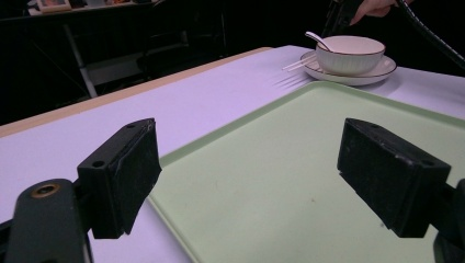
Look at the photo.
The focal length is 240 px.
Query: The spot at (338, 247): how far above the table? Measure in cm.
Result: 0.0 cm
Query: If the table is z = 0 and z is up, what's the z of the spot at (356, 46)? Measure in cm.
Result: 5.7 cm
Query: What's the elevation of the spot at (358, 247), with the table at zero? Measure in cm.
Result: 0.0 cm
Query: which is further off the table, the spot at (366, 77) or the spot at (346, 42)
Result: the spot at (346, 42)
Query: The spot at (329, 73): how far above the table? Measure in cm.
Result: 2.8 cm
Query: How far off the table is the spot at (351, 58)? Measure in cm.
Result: 6.1 cm
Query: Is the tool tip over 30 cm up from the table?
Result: no
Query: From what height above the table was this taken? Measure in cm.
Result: 19.2 cm
